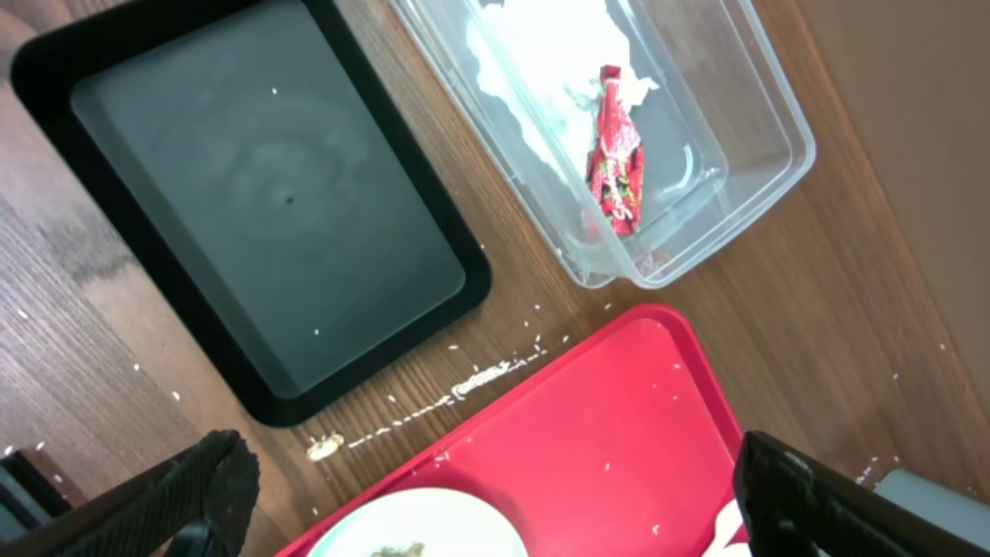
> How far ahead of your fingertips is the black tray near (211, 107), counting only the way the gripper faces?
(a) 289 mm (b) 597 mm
a
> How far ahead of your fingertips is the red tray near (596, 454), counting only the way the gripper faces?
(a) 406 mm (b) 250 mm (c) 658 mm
b
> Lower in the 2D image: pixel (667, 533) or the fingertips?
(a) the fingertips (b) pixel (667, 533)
b
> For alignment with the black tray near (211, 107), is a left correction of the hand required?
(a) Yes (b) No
a
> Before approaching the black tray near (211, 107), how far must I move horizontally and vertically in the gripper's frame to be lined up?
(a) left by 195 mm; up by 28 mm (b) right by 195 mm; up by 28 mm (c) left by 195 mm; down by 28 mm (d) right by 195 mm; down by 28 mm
a
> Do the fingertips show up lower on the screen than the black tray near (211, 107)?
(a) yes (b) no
a
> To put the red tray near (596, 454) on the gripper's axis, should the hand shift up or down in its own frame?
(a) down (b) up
a
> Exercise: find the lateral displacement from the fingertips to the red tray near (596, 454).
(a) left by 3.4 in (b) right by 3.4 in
b
